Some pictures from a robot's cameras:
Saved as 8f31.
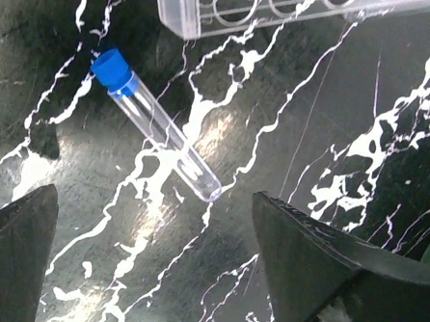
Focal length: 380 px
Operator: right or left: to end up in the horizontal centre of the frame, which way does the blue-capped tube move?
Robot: Right
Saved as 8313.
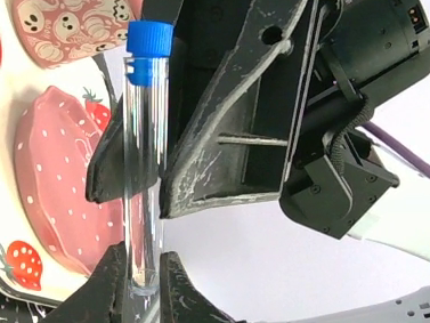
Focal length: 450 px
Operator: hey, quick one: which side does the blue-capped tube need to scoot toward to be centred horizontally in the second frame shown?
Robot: Right
